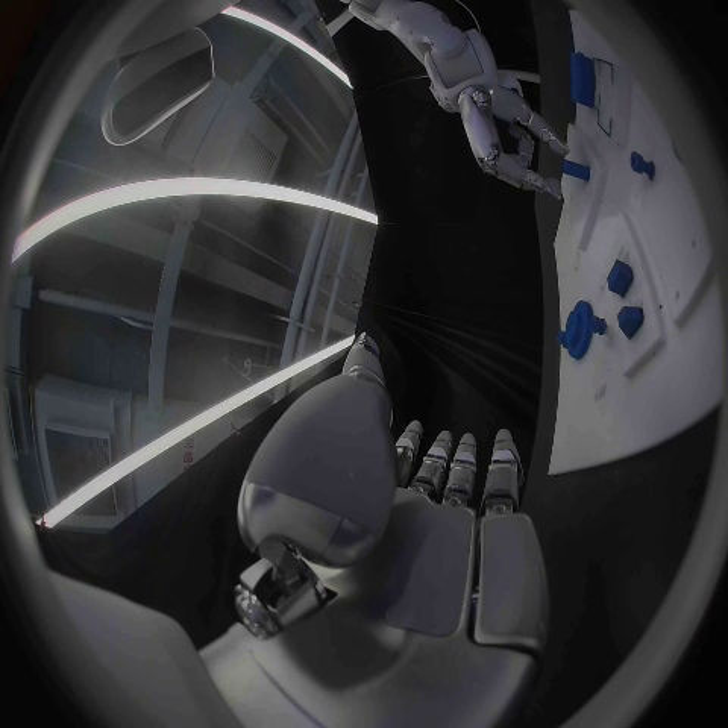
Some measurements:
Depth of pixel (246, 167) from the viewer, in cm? Approximately 143.5 centimeters.
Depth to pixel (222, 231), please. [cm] Close to 159.1 centimeters.
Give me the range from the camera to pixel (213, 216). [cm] Around 146.3 centimeters.
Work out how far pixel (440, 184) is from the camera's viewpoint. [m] The camera is 0.986 meters from pixel (440, 184).
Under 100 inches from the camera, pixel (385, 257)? Yes
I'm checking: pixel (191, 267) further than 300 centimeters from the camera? No
